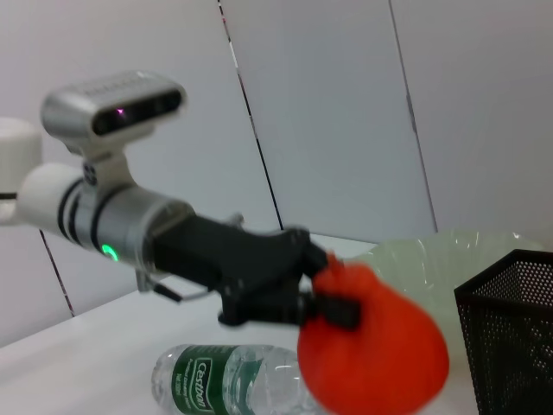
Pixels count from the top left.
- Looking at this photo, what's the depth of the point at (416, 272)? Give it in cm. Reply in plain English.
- Measured from the camera, the point at (416, 272) is 58.7 centimeters away.
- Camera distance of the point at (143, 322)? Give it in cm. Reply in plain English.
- The camera depth at the point at (143, 322) is 72.9 centimeters.
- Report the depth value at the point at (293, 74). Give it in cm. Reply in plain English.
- The z-distance from the camera to the point at (293, 74) is 81.5 centimeters.
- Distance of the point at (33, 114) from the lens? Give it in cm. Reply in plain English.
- From where the picture was taken, the point at (33, 114) is about 80.2 centimeters away.
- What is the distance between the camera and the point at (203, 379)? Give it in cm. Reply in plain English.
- Along the camera's viewing axis, the point at (203, 379) is 43.1 centimeters out.
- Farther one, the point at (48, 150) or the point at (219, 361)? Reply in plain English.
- Checking the point at (48, 150) against the point at (219, 361), the farther from the camera turns out to be the point at (48, 150).
